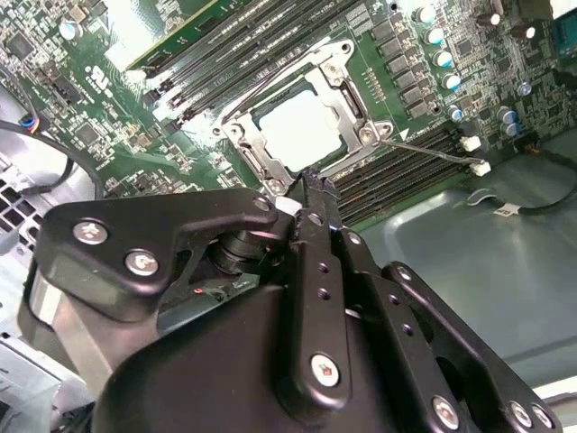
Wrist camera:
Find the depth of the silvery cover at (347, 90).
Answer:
21.5 cm
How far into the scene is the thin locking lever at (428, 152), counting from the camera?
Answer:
23.1 cm
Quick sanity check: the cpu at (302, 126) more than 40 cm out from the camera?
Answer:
no
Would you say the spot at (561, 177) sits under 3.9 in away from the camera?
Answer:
no
